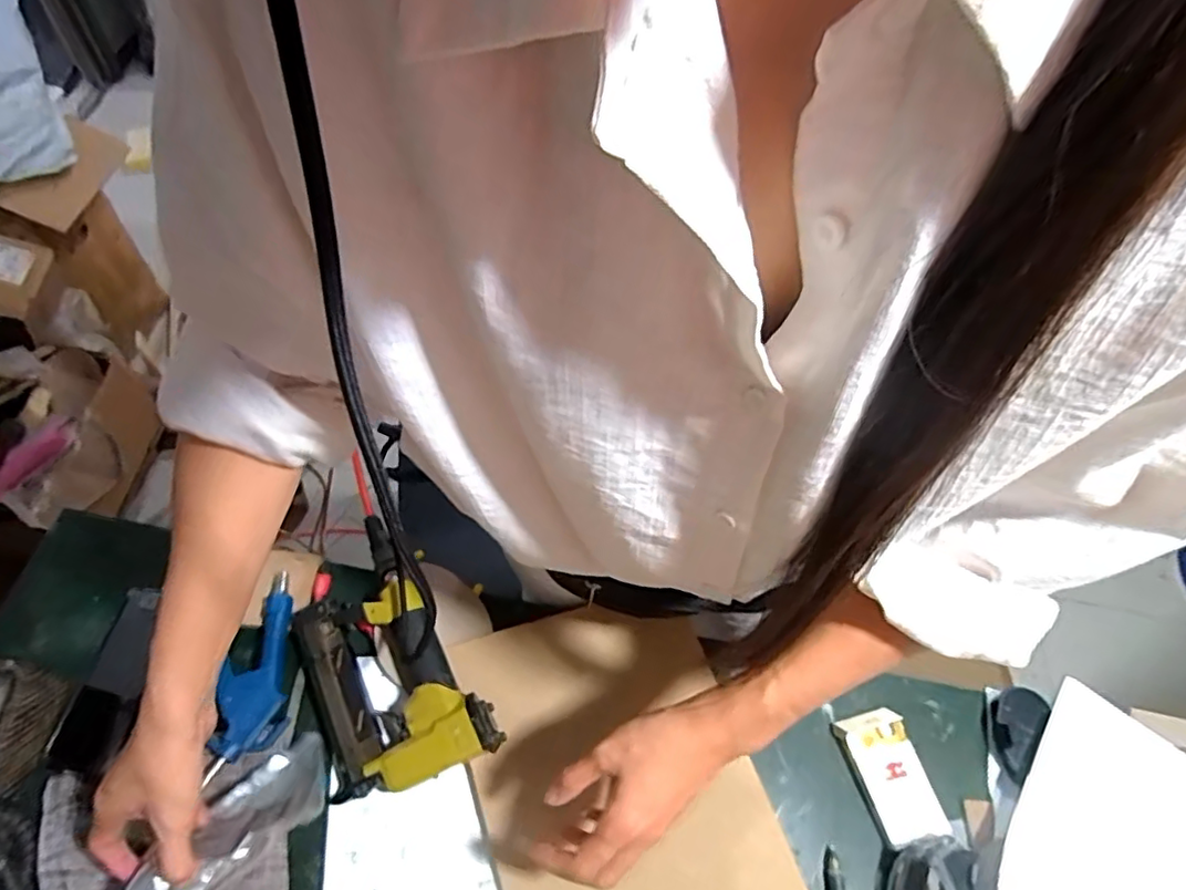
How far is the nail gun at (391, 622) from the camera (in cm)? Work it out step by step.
Edge pixels: (366, 518), (471, 760)
Real size ≈ 23.7 cm
Apparent size = √((471 - 366)² + (760 - 518)²) = 264 px
Focal length ≈ 650 px
Depth = focal length × real size / apparent size = 650 × 23.7 / 264 = 58.4 cm
